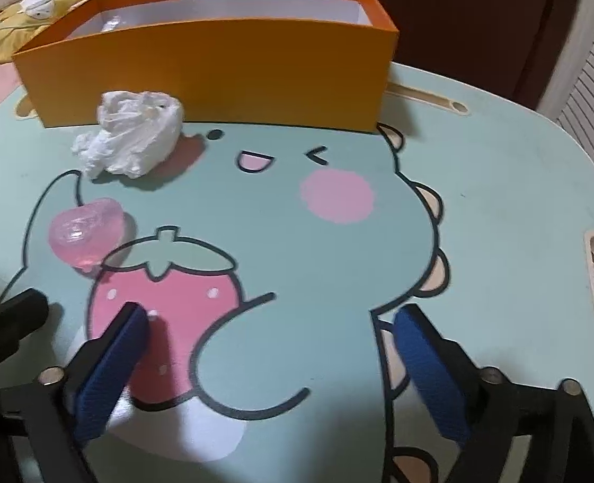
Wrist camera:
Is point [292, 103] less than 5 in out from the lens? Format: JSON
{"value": false}

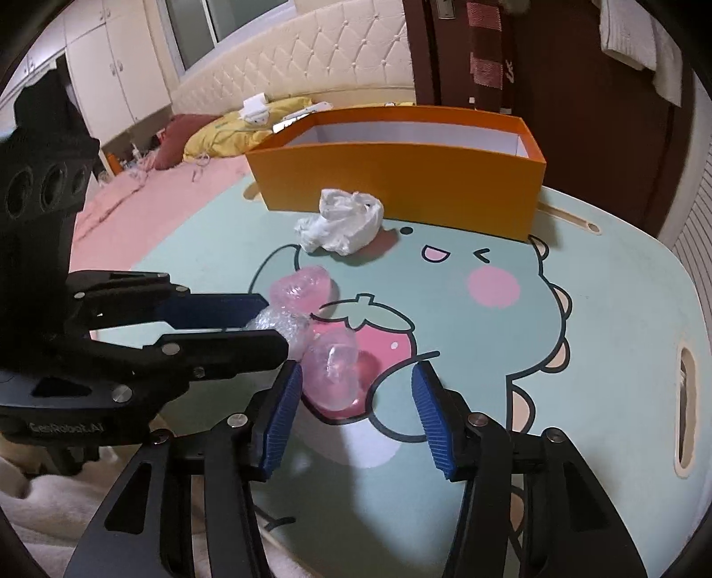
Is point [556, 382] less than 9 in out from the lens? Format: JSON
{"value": true}

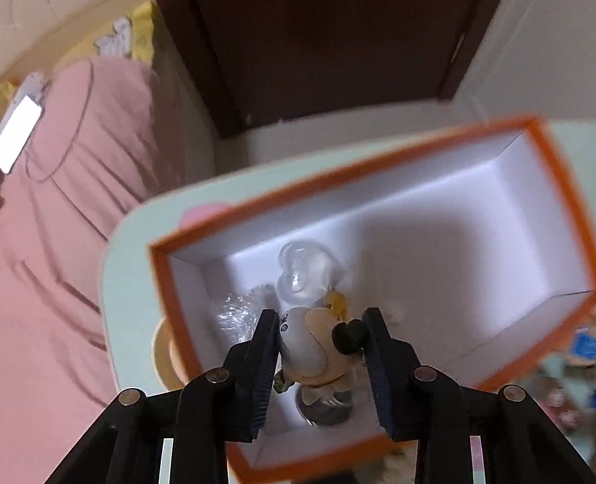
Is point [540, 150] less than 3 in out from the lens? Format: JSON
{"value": false}

